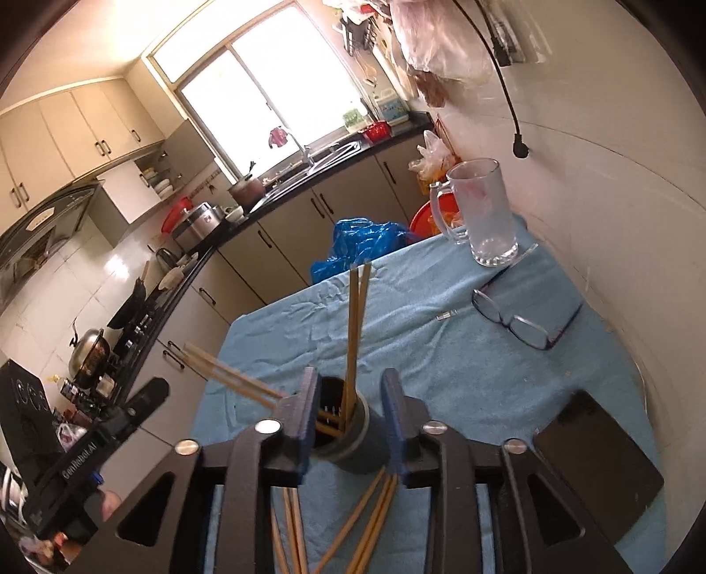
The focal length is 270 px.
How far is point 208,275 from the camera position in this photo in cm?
141.2

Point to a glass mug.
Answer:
[486,212]

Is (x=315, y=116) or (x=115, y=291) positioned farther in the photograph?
(x=315, y=116)

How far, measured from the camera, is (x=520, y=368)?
253 mm

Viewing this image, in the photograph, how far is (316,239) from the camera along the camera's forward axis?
150.0cm

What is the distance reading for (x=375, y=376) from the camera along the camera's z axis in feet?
1.151

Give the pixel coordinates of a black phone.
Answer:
[596,464]

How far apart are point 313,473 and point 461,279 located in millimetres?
346

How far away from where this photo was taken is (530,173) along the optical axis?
1.514 ft

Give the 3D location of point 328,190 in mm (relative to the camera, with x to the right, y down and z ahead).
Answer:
(-101, -589, 1313)

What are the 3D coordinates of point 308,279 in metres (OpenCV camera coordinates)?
(-0.251, -0.160, 1.697)

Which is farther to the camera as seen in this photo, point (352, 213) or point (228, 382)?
point (352, 213)

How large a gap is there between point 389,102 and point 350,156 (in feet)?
1.796

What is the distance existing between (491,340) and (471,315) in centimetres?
5.1

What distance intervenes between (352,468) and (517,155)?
0.619 m

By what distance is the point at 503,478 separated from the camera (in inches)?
2.30

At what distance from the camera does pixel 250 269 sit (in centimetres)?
164.0

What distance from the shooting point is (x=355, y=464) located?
23.3 centimetres

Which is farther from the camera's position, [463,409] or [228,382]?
[463,409]
